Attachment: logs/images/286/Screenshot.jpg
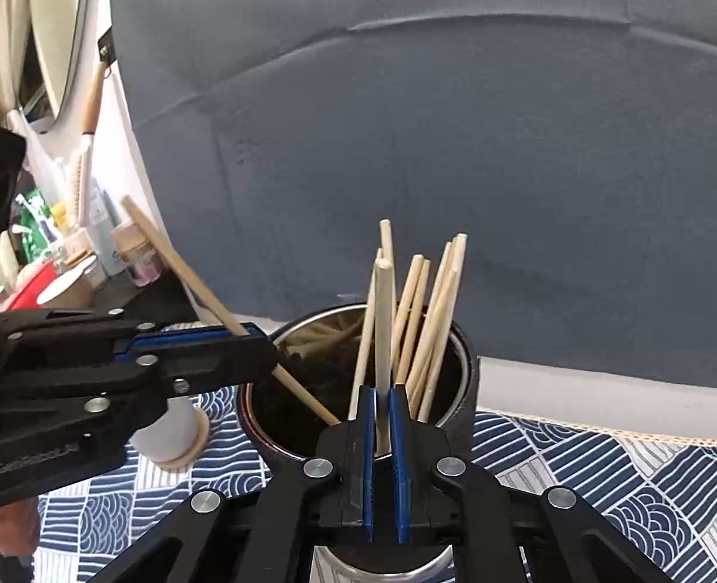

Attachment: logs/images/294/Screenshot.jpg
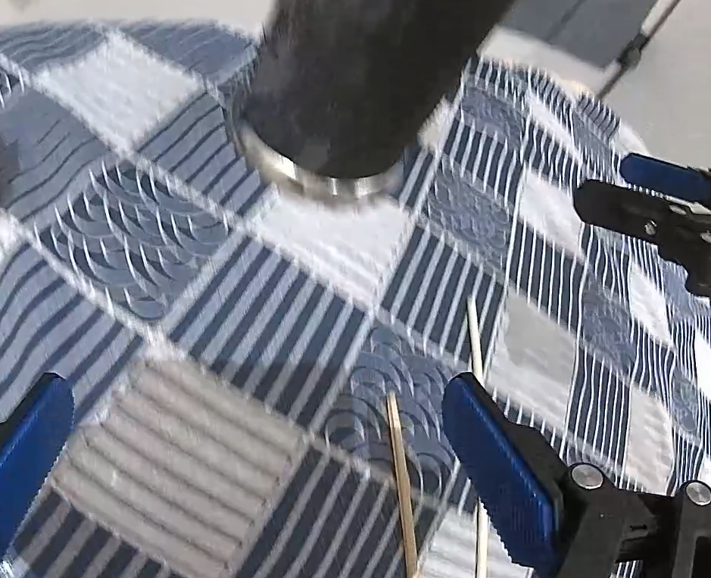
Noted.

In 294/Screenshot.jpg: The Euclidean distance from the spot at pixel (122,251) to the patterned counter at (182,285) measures 1.2 inches.
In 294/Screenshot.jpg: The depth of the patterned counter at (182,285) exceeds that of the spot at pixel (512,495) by 4.2 inches.
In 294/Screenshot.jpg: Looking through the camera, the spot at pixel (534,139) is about 15.9 inches away.
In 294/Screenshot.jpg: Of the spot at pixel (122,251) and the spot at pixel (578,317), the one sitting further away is the spot at pixel (578,317).
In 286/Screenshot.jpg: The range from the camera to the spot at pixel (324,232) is 13.9 inches.
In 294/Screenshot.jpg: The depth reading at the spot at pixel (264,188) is 9.3 inches.
